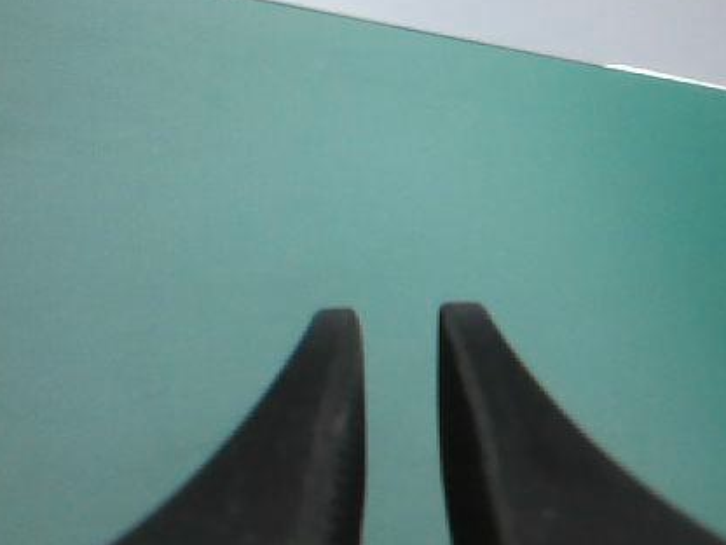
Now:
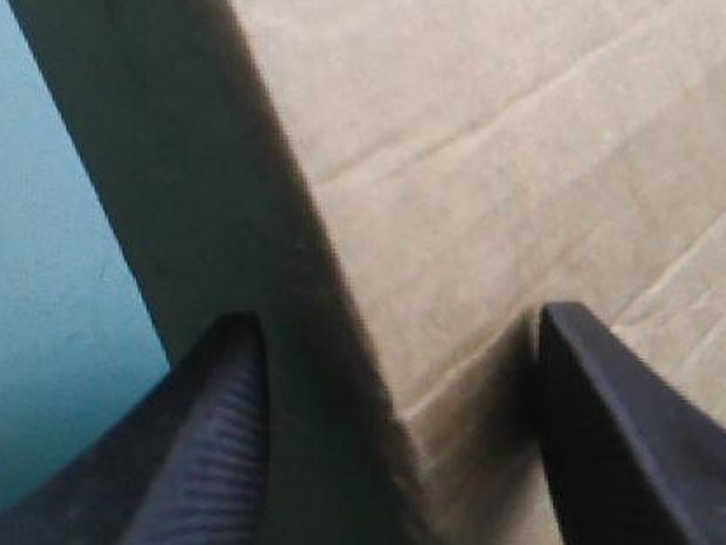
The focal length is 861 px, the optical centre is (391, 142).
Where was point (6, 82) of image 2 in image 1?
[337, 269]
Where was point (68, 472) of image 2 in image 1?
on the gripper
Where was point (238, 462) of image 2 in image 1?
on the gripper
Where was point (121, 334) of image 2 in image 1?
out of view
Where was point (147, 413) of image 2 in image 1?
on the gripper
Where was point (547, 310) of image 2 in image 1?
on the gripper
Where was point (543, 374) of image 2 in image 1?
on the gripper
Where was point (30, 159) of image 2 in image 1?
hidden
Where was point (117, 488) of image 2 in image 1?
on the gripper
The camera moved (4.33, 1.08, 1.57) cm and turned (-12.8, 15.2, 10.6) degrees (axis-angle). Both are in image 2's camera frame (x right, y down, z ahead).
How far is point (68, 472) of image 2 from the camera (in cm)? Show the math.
Match in image 1: it moves with the camera, so can't triangulate
Depth ~ 8.0 cm
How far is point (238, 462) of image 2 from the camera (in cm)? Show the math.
Match in image 1: it moves with the camera, so can't triangulate
Depth ~ 10.0 cm
